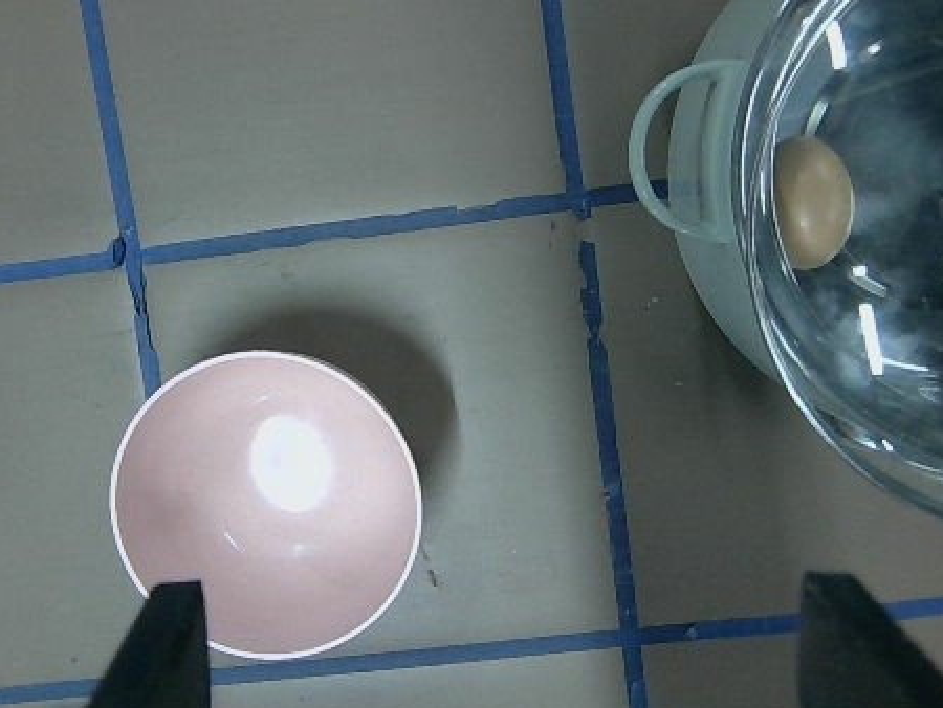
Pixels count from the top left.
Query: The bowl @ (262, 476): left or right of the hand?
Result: Left.
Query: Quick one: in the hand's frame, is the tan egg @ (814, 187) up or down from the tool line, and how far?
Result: 5.7 cm up.
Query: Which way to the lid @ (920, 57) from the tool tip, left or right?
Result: Right.
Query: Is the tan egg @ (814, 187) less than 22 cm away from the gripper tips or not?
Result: Nope.
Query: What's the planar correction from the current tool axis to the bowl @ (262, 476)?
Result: 10.0 cm left, 10.2 cm down.
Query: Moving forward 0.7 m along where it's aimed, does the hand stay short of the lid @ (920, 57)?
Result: Nope.
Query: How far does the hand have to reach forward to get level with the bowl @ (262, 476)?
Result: 35.2 cm.
